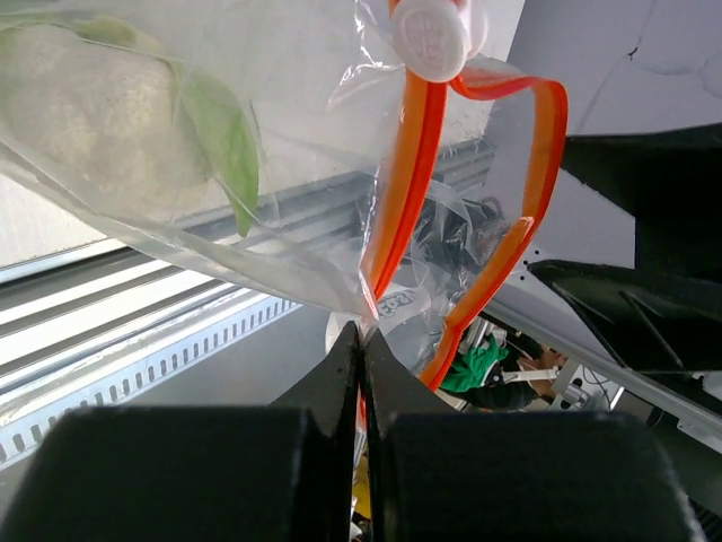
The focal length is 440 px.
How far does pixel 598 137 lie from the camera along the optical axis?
0.20 metres

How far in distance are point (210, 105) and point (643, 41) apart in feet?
2.10

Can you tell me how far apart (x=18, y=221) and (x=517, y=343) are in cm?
159.2

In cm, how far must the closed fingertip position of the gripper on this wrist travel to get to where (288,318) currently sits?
37.7

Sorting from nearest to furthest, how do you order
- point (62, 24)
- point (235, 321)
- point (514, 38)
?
1. point (62, 24)
2. point (235, 321)
3. point (514, 38)

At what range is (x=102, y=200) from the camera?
0.25 metres

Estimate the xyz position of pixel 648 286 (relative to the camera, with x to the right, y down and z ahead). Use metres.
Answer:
(0.119, 0.005, 0.183)

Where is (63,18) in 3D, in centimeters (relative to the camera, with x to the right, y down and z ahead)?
(-15.2, -12.9, 22.0)

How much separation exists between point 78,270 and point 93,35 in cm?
14.5

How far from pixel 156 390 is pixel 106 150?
9.25 inches

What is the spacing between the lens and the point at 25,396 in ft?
0.98

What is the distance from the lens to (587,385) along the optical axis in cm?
103.9

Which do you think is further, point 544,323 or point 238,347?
point 544,323

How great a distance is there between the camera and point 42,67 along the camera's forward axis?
21.7cm

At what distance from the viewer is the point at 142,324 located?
35.1 cm

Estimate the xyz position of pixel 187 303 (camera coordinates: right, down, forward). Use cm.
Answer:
(-15.3, 2.5, 37.9)

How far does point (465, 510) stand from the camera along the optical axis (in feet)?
0.10

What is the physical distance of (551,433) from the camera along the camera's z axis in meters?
0.03

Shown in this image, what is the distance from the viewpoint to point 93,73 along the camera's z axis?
0.23 m

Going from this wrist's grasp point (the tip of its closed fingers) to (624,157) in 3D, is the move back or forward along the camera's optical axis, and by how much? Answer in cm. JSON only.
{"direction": "forward", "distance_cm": 4.8}

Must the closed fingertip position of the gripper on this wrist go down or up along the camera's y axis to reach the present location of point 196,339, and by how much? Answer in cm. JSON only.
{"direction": "down", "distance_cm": 4.2}

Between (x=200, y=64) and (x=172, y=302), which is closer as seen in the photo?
(x=200, y=64)

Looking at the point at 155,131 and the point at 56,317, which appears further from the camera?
the point at 56,317

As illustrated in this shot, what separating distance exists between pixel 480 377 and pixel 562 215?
2.791ft

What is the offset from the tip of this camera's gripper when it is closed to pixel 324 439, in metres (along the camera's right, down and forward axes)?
(-0.002, -0.002, -0.107)

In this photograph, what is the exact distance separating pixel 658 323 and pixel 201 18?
0.30m

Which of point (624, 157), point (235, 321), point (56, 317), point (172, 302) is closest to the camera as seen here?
point (624, 157)
